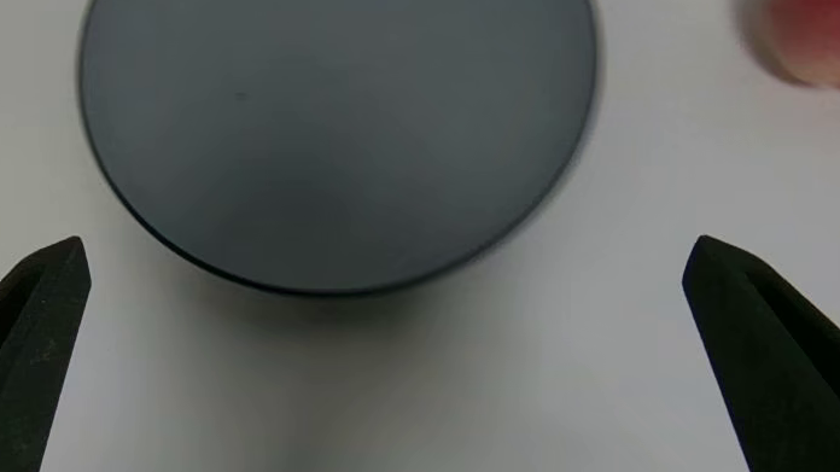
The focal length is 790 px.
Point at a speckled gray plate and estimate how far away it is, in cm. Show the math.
Position in the image: (339, 65)
Opposite edges: (79, 75), (595, 75)
Size in pixels = 595 - 79 = 516 px
Physical size ≈ 23.2 cm
Depth = focal length · physical size / size in pixels = 790 · 23.2 / 516 = 35.5 cm
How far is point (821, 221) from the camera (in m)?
0.344
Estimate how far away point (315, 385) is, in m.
0.330
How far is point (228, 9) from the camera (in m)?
0.376
